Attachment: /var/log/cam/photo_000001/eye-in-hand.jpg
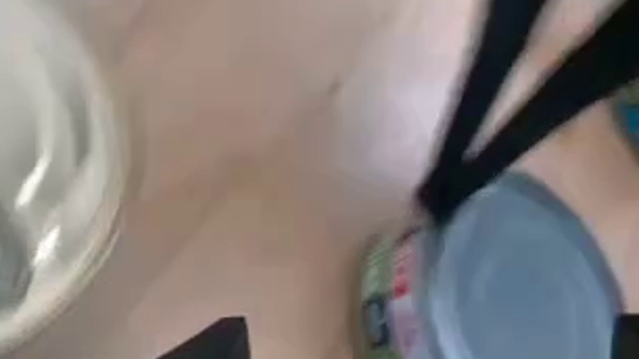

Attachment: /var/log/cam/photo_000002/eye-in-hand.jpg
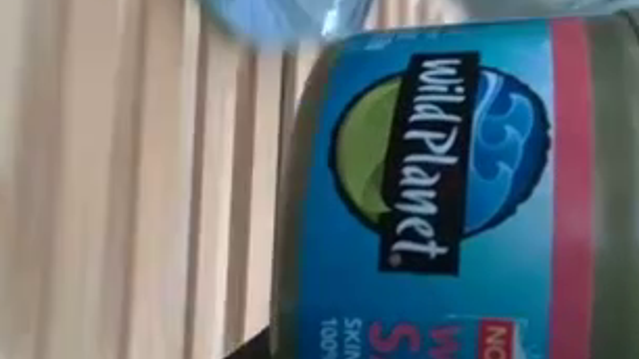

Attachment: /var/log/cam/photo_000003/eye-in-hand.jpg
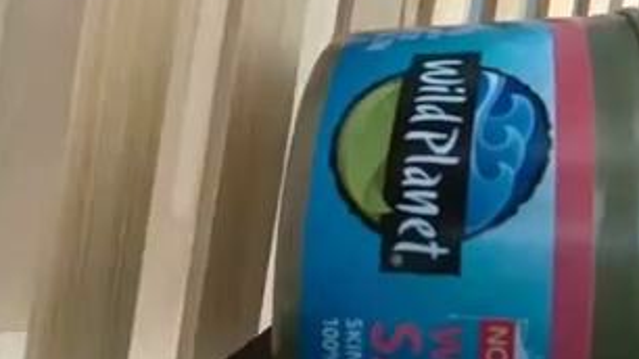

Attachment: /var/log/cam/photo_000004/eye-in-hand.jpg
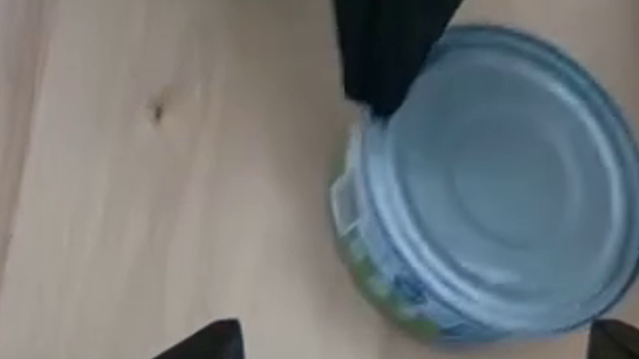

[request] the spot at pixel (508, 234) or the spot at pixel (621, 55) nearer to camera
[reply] the spot at pixel (508, 234)
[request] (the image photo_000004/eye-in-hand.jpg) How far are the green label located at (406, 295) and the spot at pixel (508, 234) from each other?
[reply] about 3.0 cm
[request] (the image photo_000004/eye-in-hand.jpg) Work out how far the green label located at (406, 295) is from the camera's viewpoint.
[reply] about 16.2 cm
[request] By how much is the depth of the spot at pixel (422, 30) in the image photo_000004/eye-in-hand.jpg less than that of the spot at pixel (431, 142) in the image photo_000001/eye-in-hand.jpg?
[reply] 9.1 cm
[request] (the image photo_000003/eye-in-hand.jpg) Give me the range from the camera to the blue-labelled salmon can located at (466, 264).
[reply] about 7.0 cm
